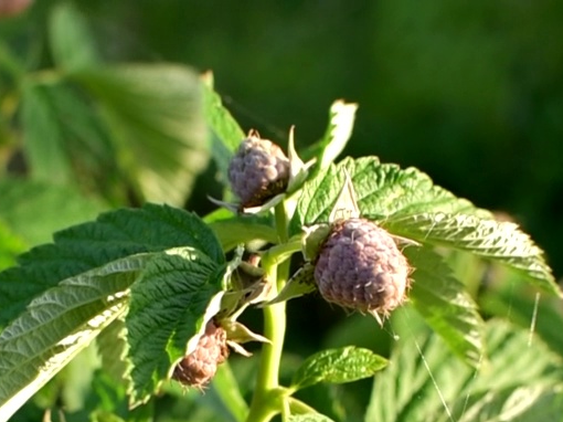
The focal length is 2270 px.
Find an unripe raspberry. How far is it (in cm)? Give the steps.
Position in the image: (362, 267)
Edge pixels: (328, 235), (400, 305)
Size in pixels = sqrt((400 - 328)^2 + (305 - 235)^2) = 100 px
True size: about 1.3 cm
Distance = focal length * true size / size in pixels = 2270 * 1.3 / 100 = 29.5 cm
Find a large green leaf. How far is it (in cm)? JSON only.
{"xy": [9, 343], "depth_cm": 30.9}
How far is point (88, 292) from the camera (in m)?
0.316
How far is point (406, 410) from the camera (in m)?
0.382
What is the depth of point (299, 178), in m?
0.325
